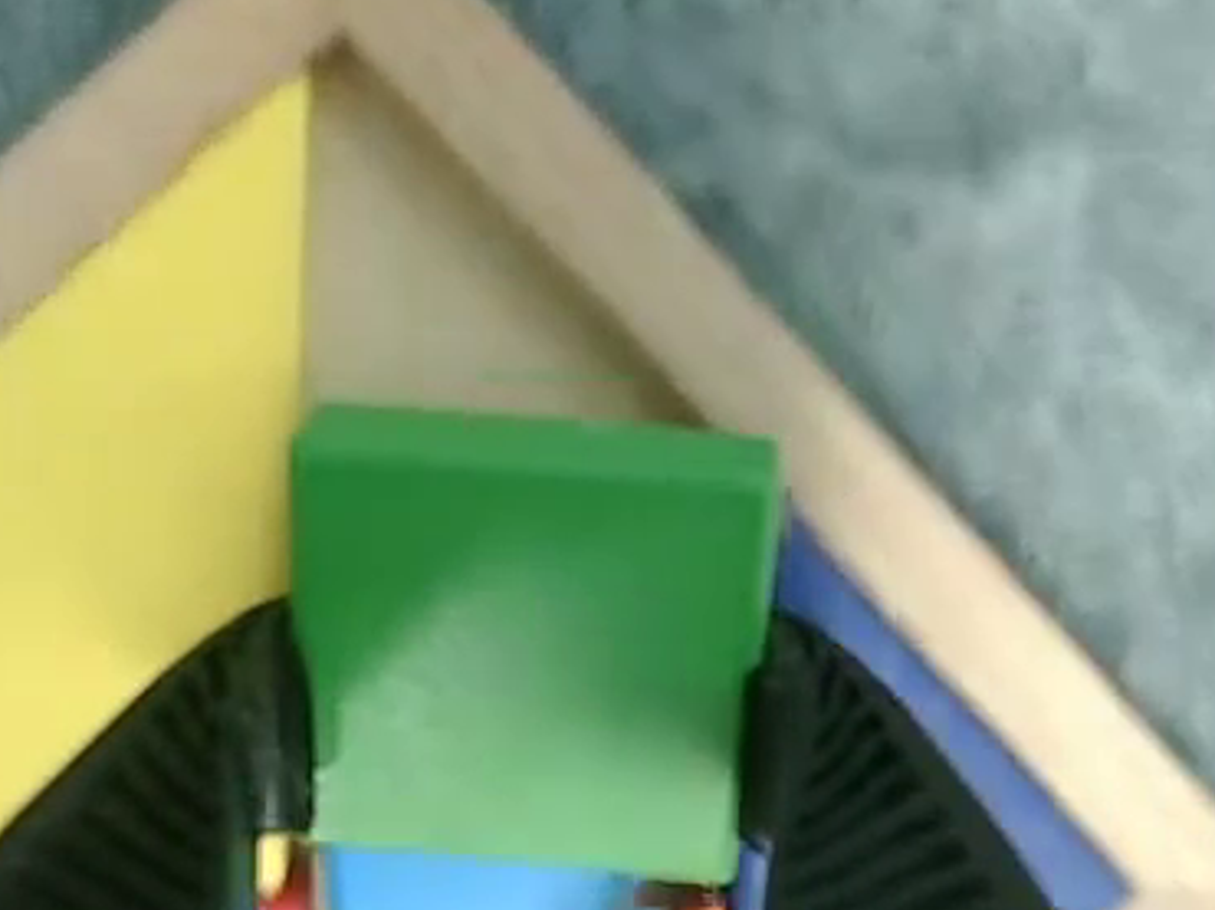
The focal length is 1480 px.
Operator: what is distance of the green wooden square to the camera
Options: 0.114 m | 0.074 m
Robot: 0.114 m
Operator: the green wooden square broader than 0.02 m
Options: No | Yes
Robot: Yes
